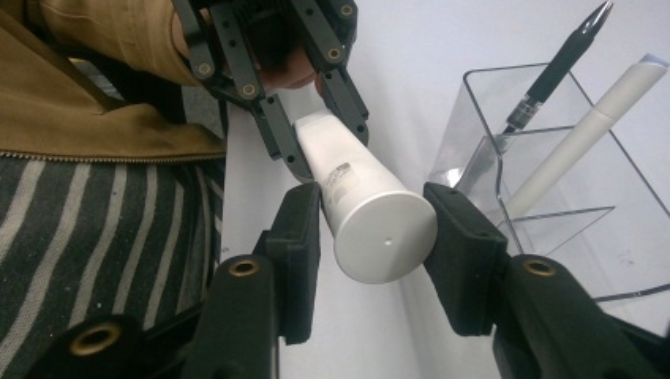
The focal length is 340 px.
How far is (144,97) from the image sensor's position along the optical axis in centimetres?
38.4

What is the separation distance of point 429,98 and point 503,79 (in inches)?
4.92

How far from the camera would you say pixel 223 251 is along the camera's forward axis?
0.25 metres

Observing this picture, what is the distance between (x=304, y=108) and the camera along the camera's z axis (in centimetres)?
32.1

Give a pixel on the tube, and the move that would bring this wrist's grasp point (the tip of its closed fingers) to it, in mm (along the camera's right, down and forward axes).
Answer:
[348, 185], offset (-5, -9, -23)

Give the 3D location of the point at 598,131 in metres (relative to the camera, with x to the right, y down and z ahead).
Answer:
(0.129, -0.029, 0.166)

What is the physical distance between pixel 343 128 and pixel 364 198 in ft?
0.22

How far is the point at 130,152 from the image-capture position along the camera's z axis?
0.27 metres

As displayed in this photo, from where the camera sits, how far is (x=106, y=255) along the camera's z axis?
226 mm

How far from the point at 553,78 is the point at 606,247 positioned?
9.6cm

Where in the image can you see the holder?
(553, 206)

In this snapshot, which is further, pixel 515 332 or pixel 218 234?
pixel 218 234

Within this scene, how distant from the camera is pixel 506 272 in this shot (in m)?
0.07

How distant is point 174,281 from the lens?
0.26 m

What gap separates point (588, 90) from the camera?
325 millimetres

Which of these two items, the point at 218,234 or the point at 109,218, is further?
the point at 218,234

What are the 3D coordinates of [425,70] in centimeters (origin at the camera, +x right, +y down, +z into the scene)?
(9.2, -12.1, 34.3)

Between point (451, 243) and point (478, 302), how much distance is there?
0.01 metres

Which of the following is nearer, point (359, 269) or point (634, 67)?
point (359, 269)
